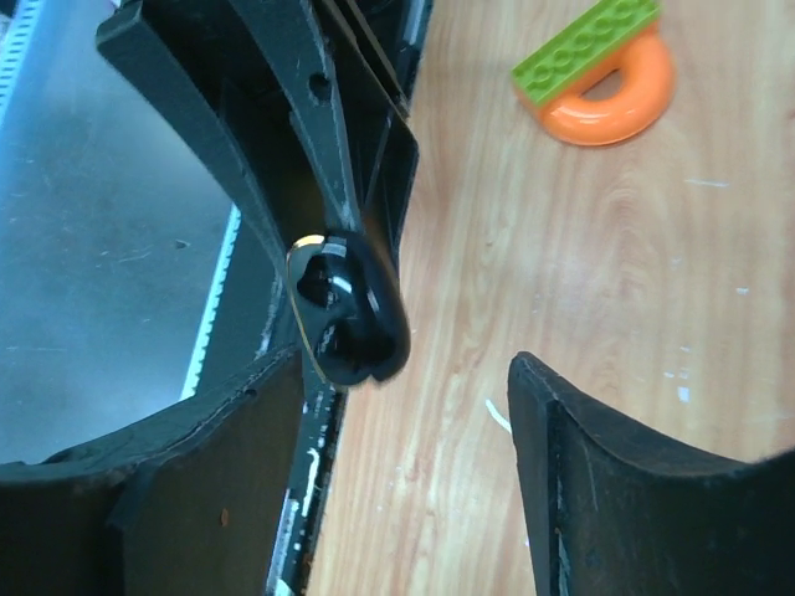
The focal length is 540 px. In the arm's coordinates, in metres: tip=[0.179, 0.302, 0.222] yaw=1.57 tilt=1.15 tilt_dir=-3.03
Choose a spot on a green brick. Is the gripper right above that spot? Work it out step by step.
Green brick: at (590, 30)
Spot straight below the gripper: (501, 403)
Gap right in the image ~ 0.074 m
Gap up in the image ~ 0.234 m
Image right, in the arm's axes = (cos(yaw), sin(yaw)) = (cos(1.57), sin(1.57)) = (0.001, 1.000)
Image up, in the arm's axes = (-sin(yaw), cos(yaw)) = (-1.000, 0.001)
Move = gap right * image right + gap up * image up = 0.074 * (0.001, 1.000) + 0.234 * (-1.000, 0.001) = (-0.234, 0.074) m
New position = tip + move = (0.179, 0.302) + (-0.234, 0.074) = (-0.055, 0.376) m
Distance to move = sqrt((-0.234)**2 + 0.074**2) = 0.245 m
Lined up (within 0.02 m)? 0.245 >= 0.02, so no
